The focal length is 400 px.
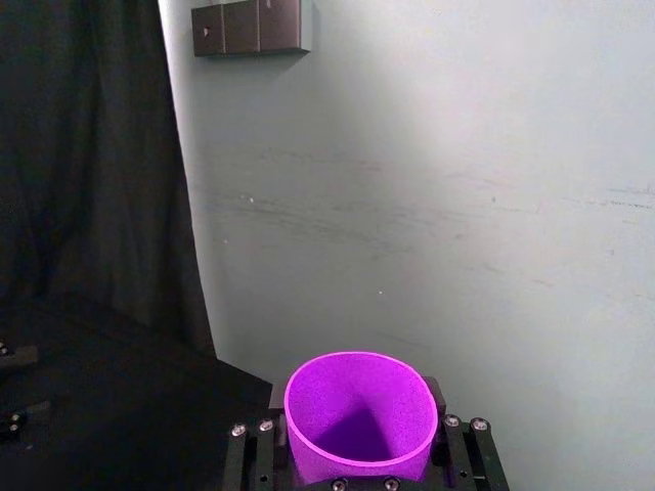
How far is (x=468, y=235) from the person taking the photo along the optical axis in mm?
666

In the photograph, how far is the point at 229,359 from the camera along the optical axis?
108.6 cm

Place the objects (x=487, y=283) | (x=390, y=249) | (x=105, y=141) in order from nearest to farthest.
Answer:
(x=487, y=283)
(x=390, y=249)
(x=105, y=141)

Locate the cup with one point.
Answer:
(359,418)

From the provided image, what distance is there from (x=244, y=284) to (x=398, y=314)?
1.293ft

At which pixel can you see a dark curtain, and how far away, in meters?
(82, 152), 0.814 meters

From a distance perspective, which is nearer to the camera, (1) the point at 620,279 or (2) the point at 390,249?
(1) the point at 620,279

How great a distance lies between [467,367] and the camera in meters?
0.730

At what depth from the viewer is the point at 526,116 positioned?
0.580 m

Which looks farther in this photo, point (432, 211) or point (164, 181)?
point (164, 181)

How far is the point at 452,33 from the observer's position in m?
0.602

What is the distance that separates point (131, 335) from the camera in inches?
26.59

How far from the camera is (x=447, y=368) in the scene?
75.1cm

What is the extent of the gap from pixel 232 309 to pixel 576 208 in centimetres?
77.7

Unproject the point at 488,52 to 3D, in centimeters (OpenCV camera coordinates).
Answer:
(23.6, -28.3, 58.4)

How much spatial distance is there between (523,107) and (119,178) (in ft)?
2.604

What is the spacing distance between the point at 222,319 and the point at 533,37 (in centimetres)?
89.2

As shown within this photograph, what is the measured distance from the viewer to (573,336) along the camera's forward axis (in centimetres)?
62.4

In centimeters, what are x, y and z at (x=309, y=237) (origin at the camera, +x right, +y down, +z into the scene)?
(-3.6, -1.7, 83.4)

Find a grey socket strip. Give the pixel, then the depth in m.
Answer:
(250, 27), 0.743 m
